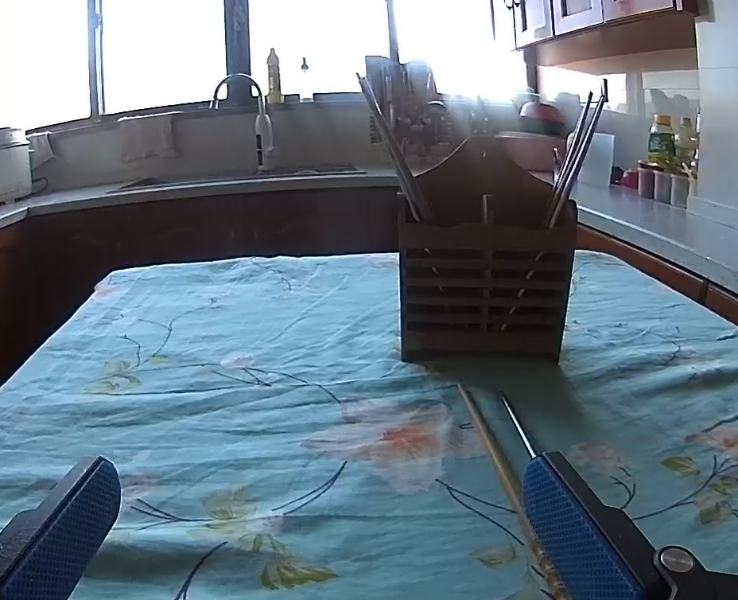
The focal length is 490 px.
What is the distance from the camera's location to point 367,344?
43.9cm

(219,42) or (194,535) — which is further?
(219,42)

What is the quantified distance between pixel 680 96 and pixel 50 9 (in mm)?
2500

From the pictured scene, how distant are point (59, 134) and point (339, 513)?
205.5cm

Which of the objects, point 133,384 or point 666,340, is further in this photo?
point 666,340

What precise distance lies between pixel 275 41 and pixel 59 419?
76.74 inches

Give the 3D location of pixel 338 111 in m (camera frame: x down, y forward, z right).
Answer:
(-0.715, 1.771, -0.105)

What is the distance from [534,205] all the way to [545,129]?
152.6 centimetres

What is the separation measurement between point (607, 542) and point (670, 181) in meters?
1.232

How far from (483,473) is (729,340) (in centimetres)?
37.1

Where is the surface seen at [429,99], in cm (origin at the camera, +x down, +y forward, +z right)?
(-72.0, 166.5, 22.8)

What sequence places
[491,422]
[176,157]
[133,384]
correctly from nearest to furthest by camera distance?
[491,422] < [133,384] < [176,157]

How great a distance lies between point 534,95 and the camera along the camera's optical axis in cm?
187.6

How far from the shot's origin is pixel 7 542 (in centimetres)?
5.9

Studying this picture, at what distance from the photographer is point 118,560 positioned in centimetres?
18.9

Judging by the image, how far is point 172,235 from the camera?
134.3 centimetres

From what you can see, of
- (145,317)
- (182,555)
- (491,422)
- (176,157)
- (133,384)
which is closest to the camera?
(182,555)

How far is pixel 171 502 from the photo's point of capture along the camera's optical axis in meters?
0.235

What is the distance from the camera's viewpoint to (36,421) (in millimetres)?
292

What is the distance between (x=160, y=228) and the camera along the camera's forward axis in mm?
1329

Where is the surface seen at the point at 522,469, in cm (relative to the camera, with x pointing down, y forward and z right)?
(9.9, 26.8, 9.2)

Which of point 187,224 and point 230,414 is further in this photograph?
point 187,224

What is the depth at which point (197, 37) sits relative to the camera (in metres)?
1.798
